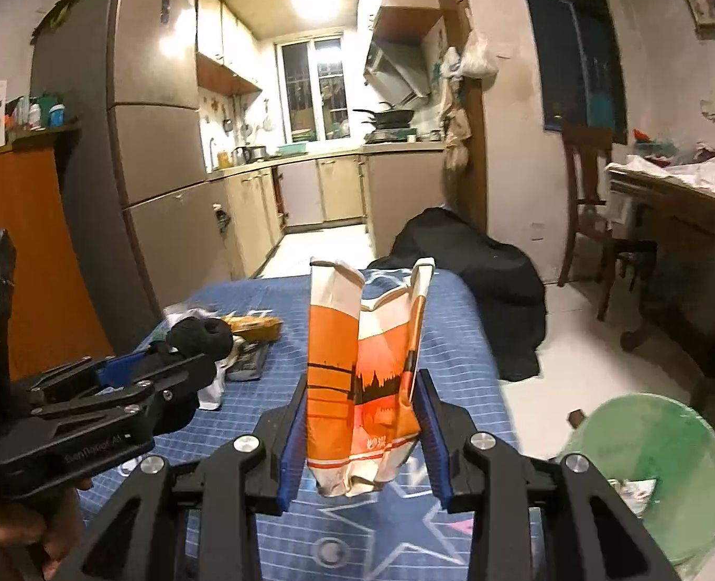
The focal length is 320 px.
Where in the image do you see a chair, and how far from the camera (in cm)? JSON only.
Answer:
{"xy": [593, 210], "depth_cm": 142.5}

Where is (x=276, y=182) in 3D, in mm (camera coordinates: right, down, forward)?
(-839, -1121, 3135)

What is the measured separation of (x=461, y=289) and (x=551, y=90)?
1.531 metres

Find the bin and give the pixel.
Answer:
(656,462)

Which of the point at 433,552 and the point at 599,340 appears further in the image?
the point at 599,340

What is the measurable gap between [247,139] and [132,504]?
12.659ft

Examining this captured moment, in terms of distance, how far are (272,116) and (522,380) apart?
3550mm

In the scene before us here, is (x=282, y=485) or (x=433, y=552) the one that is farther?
(x=433, y=552)

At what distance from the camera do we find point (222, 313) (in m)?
0.575

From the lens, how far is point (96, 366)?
0.487 ft

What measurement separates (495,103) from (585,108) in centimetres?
70.0

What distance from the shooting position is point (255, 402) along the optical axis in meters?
0.353

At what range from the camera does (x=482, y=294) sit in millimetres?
1206

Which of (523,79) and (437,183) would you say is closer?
(523,79)

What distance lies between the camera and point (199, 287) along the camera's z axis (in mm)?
1246

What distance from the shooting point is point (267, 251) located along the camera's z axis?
8.242 ft

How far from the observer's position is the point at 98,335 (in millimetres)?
868

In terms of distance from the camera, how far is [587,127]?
4.150 feet

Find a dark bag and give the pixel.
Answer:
(467, 273)

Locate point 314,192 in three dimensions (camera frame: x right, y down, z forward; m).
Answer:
(-0.445, -1.013, 3.183)
